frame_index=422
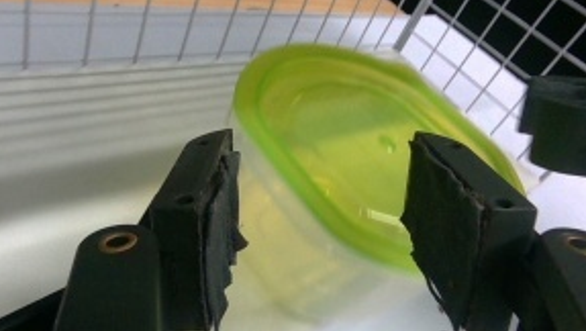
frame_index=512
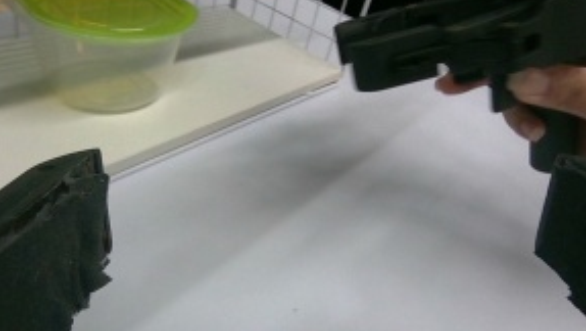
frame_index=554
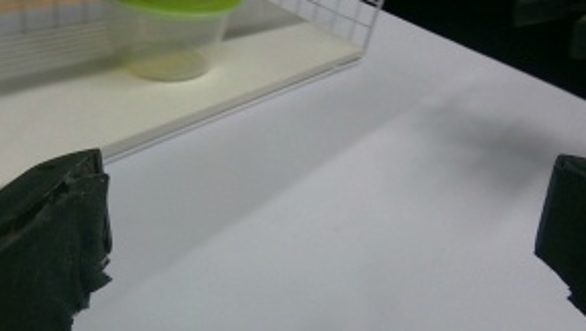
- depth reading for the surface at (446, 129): 0.405 m.
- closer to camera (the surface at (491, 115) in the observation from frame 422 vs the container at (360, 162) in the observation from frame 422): The container at (360, 162) in the observation from frame 422.
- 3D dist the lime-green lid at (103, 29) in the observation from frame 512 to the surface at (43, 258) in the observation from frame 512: 0.200 m.
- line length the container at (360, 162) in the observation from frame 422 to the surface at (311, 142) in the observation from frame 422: 0.019 m.
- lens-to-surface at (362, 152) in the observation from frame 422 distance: 0.158 m.
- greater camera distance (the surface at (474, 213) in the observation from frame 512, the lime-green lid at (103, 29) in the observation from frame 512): The surface at (474, 213) in the observation from frame 512.
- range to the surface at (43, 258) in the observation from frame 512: 0.066 m.
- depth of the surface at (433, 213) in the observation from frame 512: 0.317 m.
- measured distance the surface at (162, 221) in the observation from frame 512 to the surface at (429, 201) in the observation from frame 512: 0.192 m.
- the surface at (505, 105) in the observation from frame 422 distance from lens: 0.408 m.
